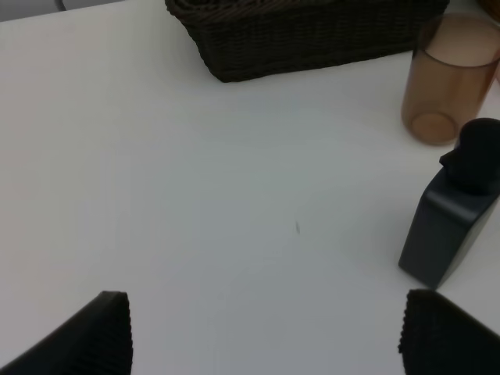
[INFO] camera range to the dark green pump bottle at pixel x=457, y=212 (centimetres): 27.8
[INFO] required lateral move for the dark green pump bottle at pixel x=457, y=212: right
